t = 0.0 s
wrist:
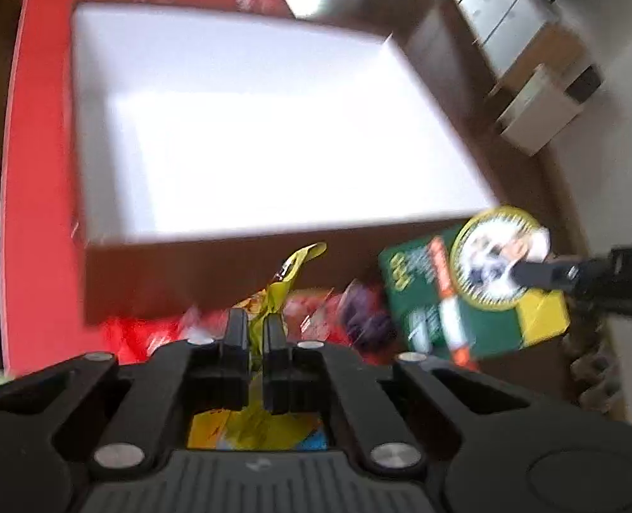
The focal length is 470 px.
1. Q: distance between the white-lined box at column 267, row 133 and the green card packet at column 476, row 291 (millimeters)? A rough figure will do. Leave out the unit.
285
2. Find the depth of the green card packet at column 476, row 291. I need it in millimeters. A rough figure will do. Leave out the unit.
300
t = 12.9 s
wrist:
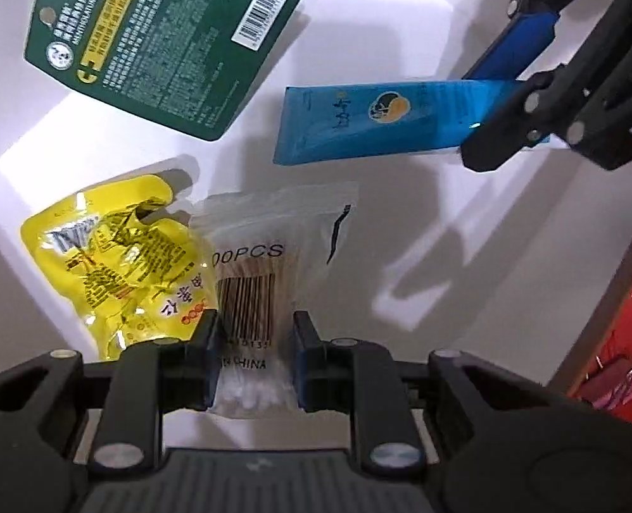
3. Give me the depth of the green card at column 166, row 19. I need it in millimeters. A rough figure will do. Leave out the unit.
179
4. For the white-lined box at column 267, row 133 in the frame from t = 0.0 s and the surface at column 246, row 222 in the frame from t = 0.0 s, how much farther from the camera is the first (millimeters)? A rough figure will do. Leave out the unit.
68
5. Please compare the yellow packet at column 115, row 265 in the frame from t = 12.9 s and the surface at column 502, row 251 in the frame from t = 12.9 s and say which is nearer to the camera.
yellow packet at column 115, row 265 in the frame from t = 12.9 s
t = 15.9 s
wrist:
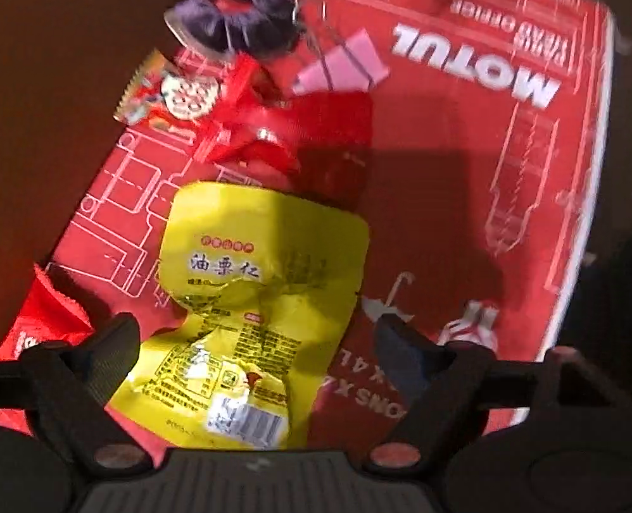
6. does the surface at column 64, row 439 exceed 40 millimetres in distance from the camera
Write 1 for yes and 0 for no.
1
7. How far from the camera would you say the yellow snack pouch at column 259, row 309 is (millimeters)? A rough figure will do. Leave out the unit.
177
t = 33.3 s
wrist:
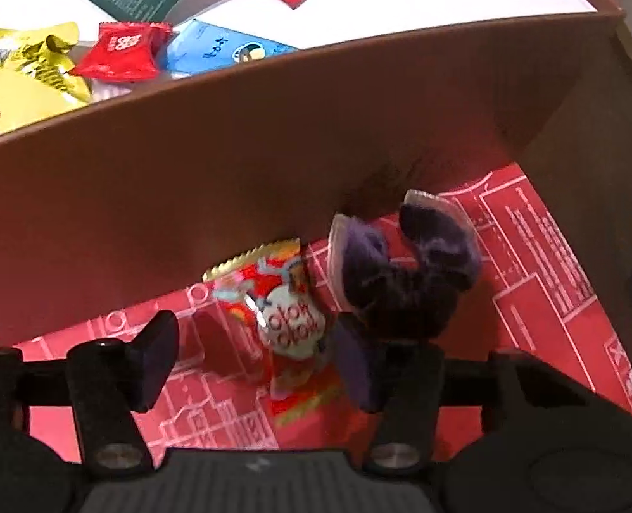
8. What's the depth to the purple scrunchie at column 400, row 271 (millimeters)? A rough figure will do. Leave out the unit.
183
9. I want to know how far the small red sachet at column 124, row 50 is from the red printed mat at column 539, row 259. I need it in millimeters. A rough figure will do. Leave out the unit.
245
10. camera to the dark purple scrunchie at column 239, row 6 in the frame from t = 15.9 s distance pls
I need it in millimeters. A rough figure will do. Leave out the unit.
202
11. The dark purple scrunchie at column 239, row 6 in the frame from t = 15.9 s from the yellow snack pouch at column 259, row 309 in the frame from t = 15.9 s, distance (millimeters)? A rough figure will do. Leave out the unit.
143
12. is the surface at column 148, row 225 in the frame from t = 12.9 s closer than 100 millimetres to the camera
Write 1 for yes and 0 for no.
0
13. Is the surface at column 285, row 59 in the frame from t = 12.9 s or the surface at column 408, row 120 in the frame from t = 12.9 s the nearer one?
surface at column 408, row 120 in the frame from t = 12.9 s
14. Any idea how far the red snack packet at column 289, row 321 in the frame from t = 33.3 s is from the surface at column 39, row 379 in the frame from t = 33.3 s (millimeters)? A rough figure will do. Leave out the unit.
106
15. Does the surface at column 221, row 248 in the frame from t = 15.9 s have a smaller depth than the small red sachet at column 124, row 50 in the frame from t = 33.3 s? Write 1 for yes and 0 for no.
1
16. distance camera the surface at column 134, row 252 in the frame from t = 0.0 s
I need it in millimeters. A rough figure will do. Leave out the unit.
232
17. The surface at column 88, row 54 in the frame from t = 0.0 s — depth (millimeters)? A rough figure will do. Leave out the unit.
364
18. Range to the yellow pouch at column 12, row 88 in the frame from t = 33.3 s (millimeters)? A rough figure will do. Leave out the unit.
172
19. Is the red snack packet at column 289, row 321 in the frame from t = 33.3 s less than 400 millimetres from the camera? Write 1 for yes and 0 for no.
1
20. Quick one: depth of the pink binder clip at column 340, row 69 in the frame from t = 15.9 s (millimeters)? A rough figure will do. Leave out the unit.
200
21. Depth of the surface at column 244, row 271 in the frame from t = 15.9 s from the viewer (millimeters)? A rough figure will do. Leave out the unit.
175
